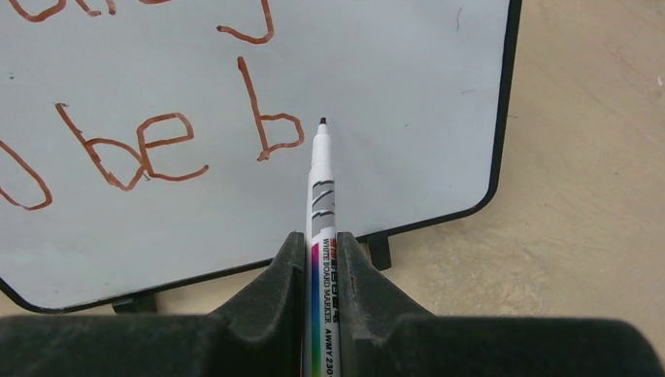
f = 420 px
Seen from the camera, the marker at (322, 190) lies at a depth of 15.0 centimeters.
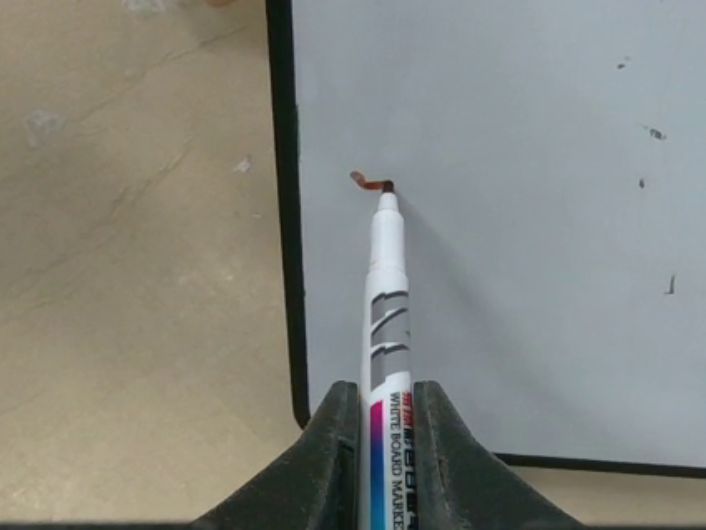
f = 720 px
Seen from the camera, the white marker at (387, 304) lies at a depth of 15.0 centimeters.
